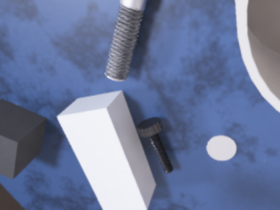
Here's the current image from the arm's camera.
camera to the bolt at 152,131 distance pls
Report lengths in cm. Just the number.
21.8
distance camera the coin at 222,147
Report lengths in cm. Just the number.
22.5
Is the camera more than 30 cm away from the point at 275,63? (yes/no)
No.
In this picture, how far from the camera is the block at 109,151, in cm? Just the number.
21.7
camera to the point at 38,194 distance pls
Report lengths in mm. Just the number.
308
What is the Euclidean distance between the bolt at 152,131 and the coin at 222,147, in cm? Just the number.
5.9
